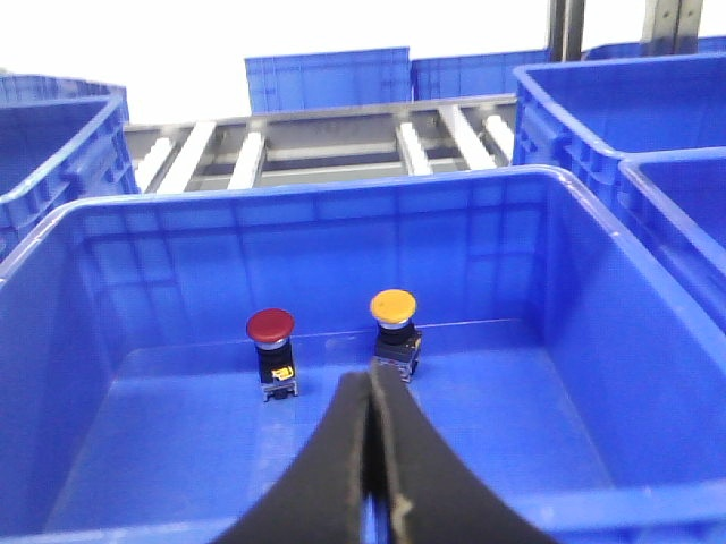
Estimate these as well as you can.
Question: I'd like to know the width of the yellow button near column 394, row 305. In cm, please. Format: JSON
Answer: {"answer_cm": 3.7}

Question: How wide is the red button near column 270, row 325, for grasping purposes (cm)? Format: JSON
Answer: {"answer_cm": 3.7}

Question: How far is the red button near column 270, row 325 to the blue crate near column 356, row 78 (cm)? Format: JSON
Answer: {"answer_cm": 107.3}

